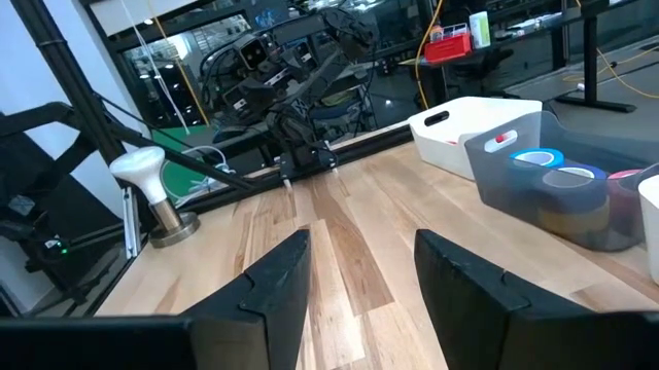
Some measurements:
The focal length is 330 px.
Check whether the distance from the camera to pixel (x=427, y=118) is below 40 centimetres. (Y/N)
N.
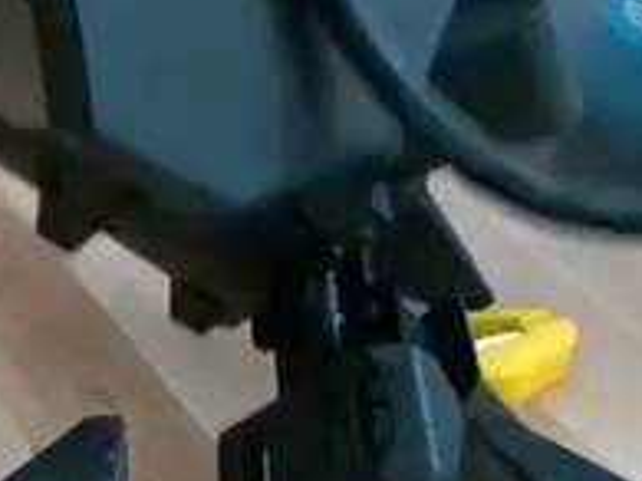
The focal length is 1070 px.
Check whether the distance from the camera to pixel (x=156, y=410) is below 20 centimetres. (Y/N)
N.
